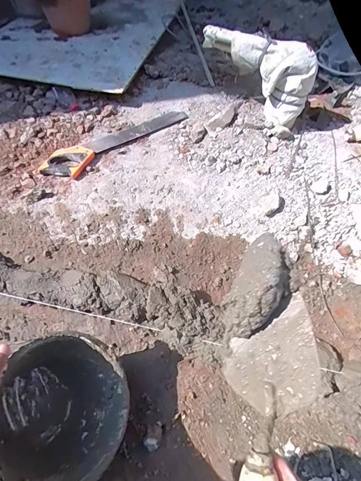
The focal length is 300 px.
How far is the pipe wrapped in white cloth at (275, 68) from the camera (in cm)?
99.8
